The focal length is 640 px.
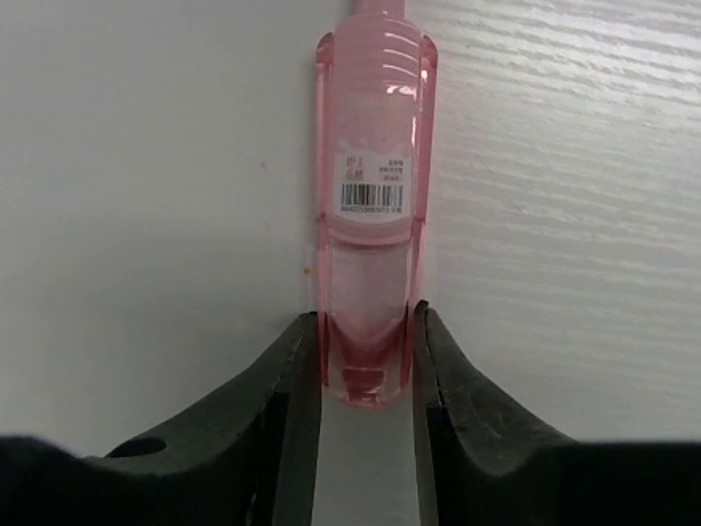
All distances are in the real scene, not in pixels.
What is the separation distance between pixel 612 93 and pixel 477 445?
0.102 metres

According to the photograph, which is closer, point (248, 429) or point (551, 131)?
point (248, 429)

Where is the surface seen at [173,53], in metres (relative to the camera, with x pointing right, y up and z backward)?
(-0.041, 0.049, -0.149)

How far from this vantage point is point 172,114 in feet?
0.495

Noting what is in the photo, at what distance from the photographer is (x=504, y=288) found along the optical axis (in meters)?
0.149

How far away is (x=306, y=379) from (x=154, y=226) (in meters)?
0.063

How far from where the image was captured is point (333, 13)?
5.72 inches

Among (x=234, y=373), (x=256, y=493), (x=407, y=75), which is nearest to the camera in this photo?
(x=256, y=493)

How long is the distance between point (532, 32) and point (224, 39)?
0.071m

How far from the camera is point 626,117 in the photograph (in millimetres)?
142

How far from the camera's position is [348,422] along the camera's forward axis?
0.155m

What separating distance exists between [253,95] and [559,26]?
2.86 inches

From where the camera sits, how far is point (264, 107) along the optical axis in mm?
149

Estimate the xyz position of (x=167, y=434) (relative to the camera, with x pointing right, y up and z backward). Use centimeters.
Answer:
(-2.3, -2.2, -8.3)

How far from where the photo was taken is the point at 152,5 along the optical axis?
149 millimetres

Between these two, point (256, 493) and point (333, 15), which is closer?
point (256, 493)

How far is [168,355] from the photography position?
157 millimetres

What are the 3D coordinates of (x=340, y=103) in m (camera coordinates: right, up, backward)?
(-0.002, 0.035, -0.136)

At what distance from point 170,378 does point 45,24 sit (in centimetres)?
8.9

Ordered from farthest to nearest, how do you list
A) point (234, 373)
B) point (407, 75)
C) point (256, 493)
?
1. point (234, 373)
2. point (407, 75)
3. point (256, 493)

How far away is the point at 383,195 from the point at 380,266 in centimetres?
1.6

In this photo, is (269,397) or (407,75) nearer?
(269,397)

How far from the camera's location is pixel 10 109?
15.4cm
